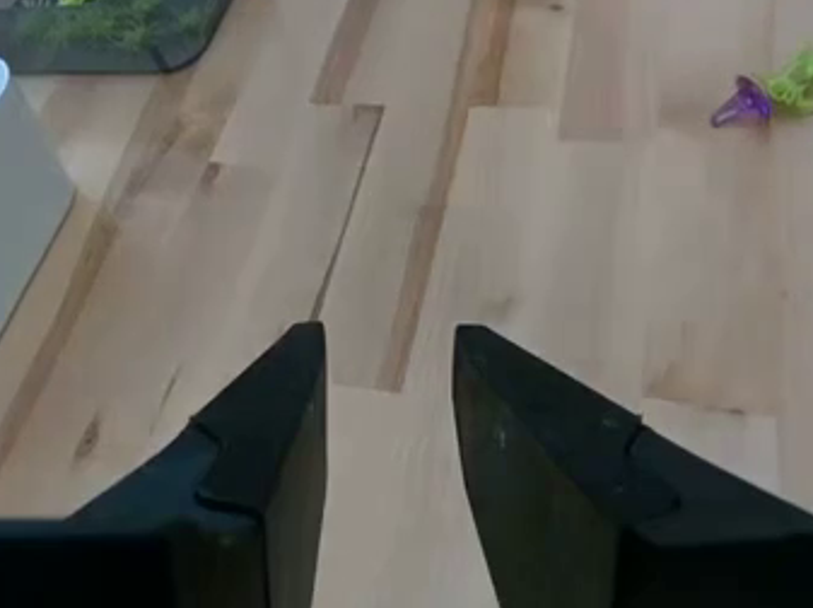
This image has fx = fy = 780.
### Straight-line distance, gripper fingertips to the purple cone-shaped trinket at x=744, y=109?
Around 302 mm

